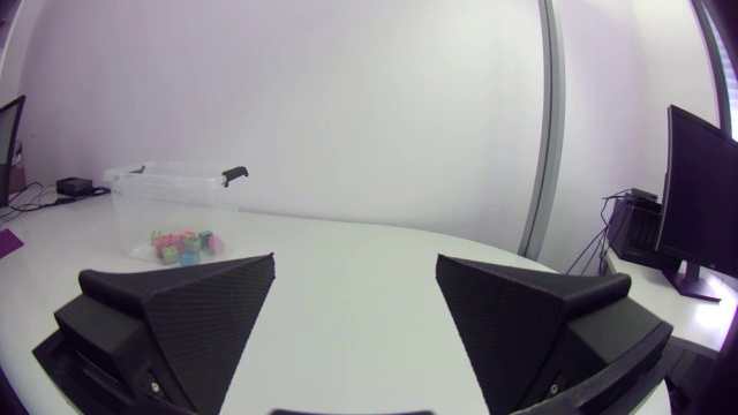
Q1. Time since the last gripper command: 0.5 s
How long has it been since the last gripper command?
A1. 0.5 seconds

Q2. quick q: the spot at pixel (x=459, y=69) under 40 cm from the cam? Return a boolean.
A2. false

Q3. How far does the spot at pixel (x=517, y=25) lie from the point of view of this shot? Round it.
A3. 67 cm from the camera.

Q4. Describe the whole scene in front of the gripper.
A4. Two dark gripper fingers reach in over a mostly empty white table. A clear plastic bin with small colourful blocks inside stands on the left, near a pale wall. Dark monitors and some cables can be seen towards the sides.

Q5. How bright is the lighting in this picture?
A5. The scene is brightly lit, with a pale wall and white table.

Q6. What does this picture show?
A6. It shows a robot gripper over a white table with a clear bin of colourful blocks on it and a monitor off to the right.

